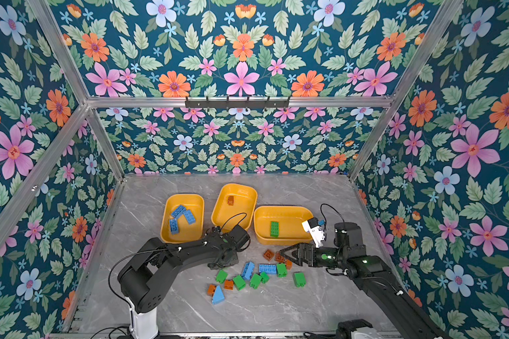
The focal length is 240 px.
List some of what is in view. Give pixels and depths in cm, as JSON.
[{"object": "blue long lego brick", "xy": [181, 208], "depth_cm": 106.4}, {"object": "brown lego brick", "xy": [229, 284], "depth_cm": 86.9}, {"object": "green lego brick", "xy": [299, 278], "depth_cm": 89.0}, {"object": "blue sloped lego brick", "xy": [218, 297], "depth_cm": 82.4}, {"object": "green lego small brick", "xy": [256, 279], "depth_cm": 86.7}, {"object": "blue flat lego brick", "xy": [270, 268], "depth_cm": 90.2}]
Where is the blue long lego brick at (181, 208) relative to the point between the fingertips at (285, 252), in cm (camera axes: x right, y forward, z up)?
-38.4, 28.4, 12.7
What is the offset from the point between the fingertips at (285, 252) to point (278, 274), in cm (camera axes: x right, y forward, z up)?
0.0, 10.7, -10.3
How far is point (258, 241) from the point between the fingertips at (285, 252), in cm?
20.1
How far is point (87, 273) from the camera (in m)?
0.963
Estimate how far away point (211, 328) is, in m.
0.794
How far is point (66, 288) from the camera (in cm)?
86.5
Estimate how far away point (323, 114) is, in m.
1.007
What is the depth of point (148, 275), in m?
0.486
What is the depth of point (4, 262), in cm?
62.8
